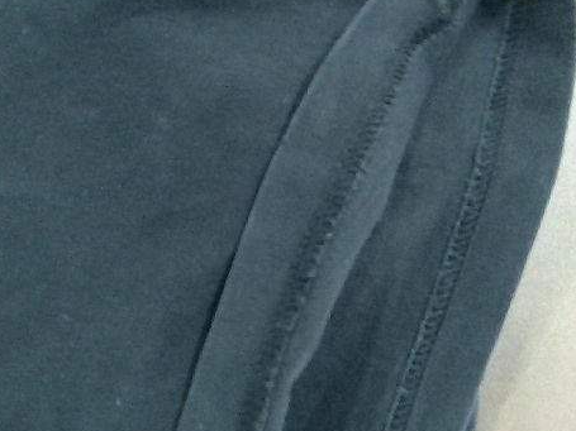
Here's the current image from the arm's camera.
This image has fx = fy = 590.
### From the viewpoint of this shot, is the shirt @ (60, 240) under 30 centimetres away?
yes

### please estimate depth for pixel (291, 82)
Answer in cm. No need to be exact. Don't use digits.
sixteen centimetres

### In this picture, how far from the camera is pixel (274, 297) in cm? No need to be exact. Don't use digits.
fifteen centimetres

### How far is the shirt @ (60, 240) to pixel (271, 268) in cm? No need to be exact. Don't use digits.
five centimetres

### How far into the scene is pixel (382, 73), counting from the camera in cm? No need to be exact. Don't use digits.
sixteen centimetres

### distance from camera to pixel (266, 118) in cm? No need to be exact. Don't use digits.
sixteen centimetres

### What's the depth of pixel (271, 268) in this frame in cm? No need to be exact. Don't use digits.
fifteen centimetres

